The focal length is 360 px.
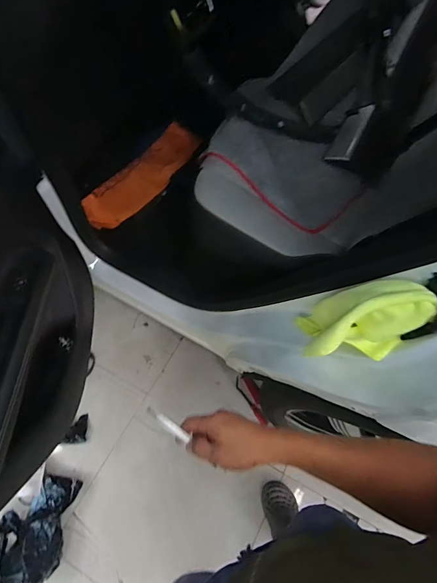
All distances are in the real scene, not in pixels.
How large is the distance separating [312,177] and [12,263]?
0.784 m

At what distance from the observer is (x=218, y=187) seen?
97.5 centimetres

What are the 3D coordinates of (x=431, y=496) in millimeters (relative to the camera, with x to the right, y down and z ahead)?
(220, 211, 371)

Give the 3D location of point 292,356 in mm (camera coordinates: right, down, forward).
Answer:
(157, 138, 766)

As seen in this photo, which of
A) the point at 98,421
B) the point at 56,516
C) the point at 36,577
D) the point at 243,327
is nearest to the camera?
the point at 243,327

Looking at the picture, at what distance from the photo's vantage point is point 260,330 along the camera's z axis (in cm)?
92.7

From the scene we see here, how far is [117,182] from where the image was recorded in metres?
1.421

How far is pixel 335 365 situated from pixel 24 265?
62.2 cm

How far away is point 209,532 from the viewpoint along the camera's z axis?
1239mm

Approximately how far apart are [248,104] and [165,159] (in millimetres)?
468

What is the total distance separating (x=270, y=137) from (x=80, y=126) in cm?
68.0

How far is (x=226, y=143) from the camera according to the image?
1.053 metres

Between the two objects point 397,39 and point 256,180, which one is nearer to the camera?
point 256,180

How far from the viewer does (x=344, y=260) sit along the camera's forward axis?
782 mm

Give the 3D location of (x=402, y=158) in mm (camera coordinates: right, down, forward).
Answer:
(484, -348, 974)

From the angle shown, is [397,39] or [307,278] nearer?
[307,278]

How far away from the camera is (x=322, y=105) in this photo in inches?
44.02

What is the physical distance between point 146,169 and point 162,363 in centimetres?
79.8

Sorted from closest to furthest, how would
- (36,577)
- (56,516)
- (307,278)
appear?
(307,278) → (36,577) → (56,516)

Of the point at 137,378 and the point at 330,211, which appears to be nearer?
the point at 330,211

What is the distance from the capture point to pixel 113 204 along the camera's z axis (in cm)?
135.8

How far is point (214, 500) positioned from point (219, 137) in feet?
3.985

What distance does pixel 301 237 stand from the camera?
977 mm
